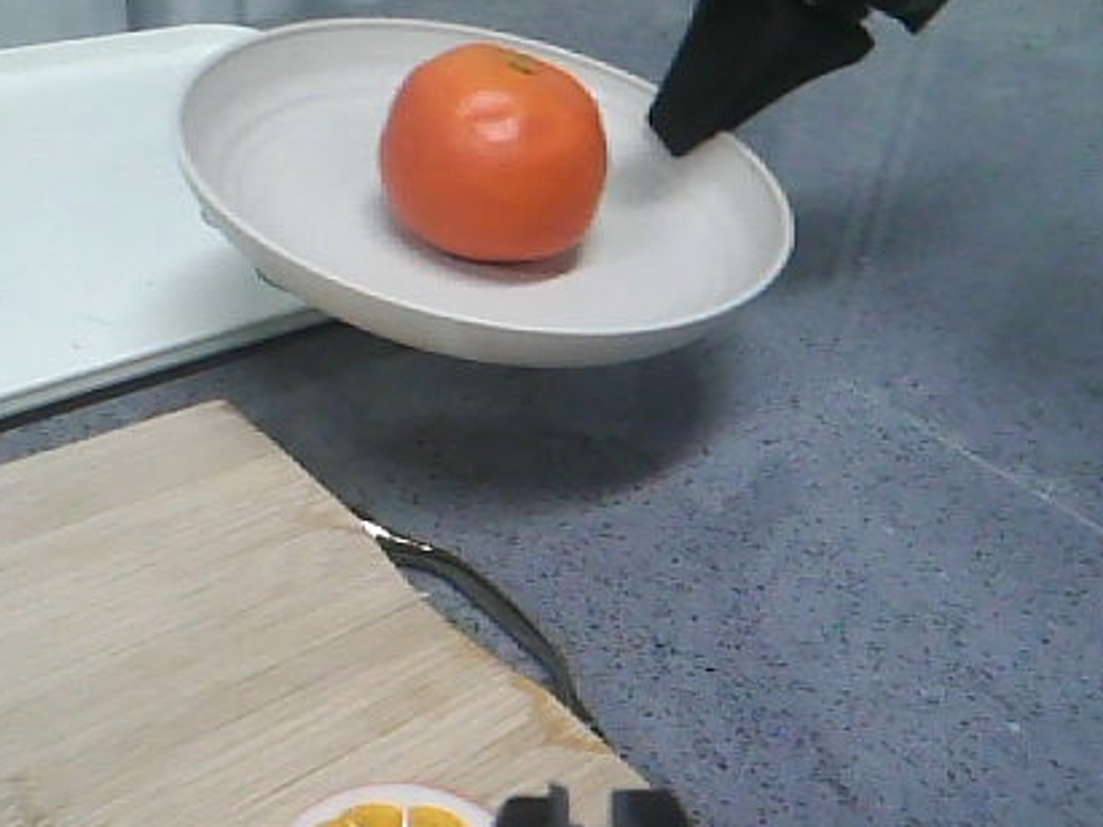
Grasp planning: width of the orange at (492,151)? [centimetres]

7.4 cm

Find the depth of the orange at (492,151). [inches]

16.4 in

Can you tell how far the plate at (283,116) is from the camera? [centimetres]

46.0 cm

